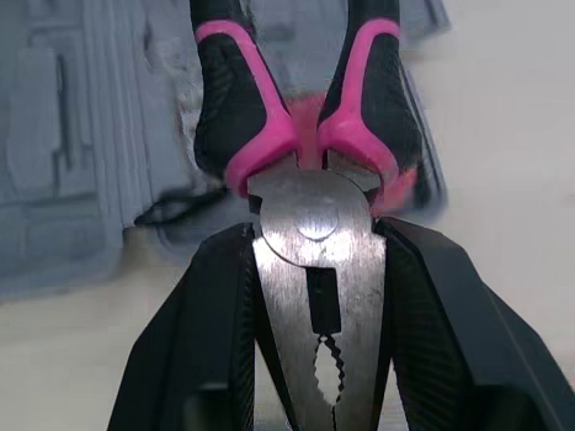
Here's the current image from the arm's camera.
**Question:** distance from camera to point 72,197?
A: 30.8 cm
B: 19.4 cm
**Answer:** B

**Question:** Where along the depth axis is the pliers near 318,223, counting from the camera?
A: 13.5 cm
B: 8.6 cm
C: 21.4 cm
D: 33.7 cm
**Answer:** B

**Question:** Between point 102,281 and point 169,357, which is nearer the lens?
A: point 102,281
B: point 169,357
**Answer:** B

**Question:** What's the depth of point 177,136 in this frame?
A: 83.3 cm
B: 41.5 cm
C: 167.4 cm
D: 20.7 cm
**Answer:** D

**Question:** Give me the direct distance from point 72,197 to the pliers near 318,223.
A: 7.1 cm
B: 10.1 cm
C: 14.4 cm
D: 5.0 cm
**Answer:** C

**Question:** depth from camera for point 65,124
A: 10.1 cm
B: 28.4 cm
C: 20.1 cm
D: 14.3 cm
**Answer:** C

**Question:** Of point 206,297 and point 573,195, which lies nearer to the camera?
A: point 206,297
B: point 573,195
**Answer:** A

